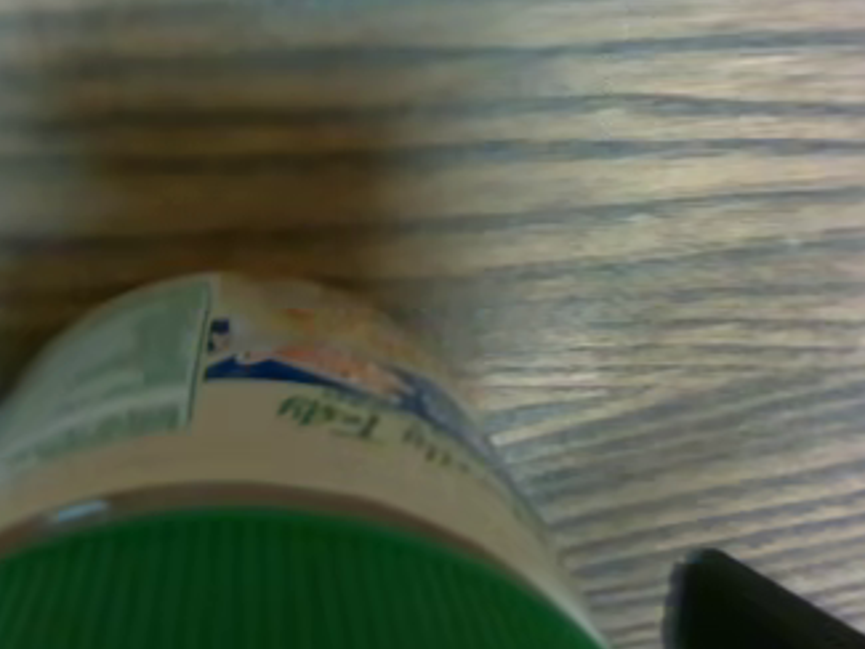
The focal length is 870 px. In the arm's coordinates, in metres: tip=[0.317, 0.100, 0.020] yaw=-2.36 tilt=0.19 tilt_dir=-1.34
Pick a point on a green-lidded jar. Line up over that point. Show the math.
Green-lidded jar: at (227, 567)
Where the gripper would land: (286, 466)
Gap right in the picture ≈ -0.008 m
Gap up in the picture ≈ 0.025 m (as if seen from straight overhead; perspective puts the point's pixel below the landing spot)
Picture right, in the arm's axes = (cos(yaw), sin(yaw)) = (cos(-2.36), sin(-2.36)) = (-0.710, -0.704)
Picture up, in the arm's axes = (-sin(yaw), cos(yaw)) = (0.704, -0.710)
Move = gap right × picture right + gap up × picture up = -0.008 × (-0.710, -0.704) + 0.025 × (0.704, -0.710) = (0.023, -0.012) m
Target = tip + move = (0.317, 0.100) + (0.023, -0.012) = (0.340, 0.088) m
Distance to move = √(0.023² + (-0.012)²) = 0.026 m
Lined up before the move (within 0.02 m)? 0.026 ≥ 0.02, so no
